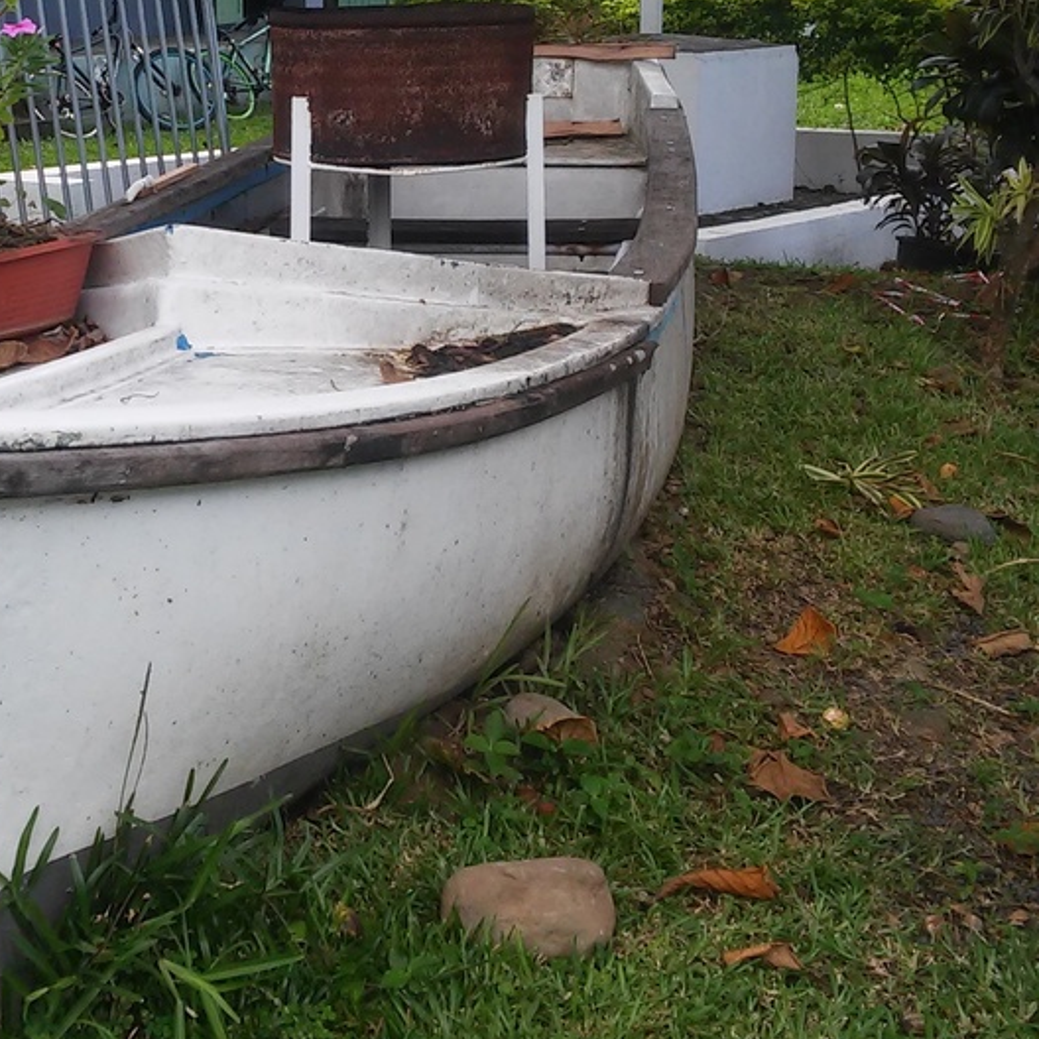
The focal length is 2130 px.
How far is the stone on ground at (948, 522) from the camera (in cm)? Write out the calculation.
Opposite edges: (909, 522), (995, 527)
Physical size ≈ 21.3 cm
Size in pixels = √((995 − 909)² + (527 − 522)²) = 86 px
Depth = focal length × physical size ÷ size in pixels = 2130 × 21.3 ÷ 86 = 527.5 cm
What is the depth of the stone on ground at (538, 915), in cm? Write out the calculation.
Opposite edges: (441, 908), (615, 908)
Physical size ≈ 27.0 cm
Size in pixels = 615 − 441 = 174 px
Depth = focal length × physical size ÷ size in pixels = 2130 × 27.0 ÷ 174 = 330.5 cm
